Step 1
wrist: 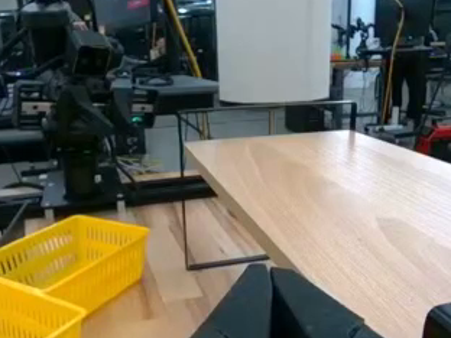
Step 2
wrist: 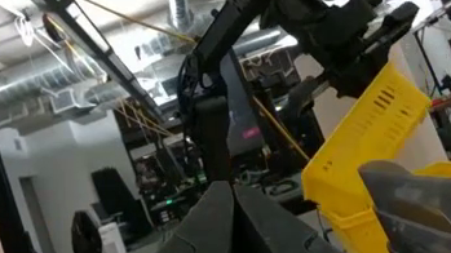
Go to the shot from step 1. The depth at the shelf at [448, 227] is 0.278 metres.
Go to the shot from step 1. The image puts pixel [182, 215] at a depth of 0.700 metres.
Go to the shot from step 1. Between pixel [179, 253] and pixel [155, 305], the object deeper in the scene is pixel [179, 253].
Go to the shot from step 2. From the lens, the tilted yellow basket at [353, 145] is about 0.501 metres away.
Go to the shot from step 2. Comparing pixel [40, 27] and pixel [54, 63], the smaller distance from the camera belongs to pixel [40, 27].
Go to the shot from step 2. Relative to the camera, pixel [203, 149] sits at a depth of 0.723 metres.
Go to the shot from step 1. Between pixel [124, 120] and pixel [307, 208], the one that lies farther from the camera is pixel [124, 120].
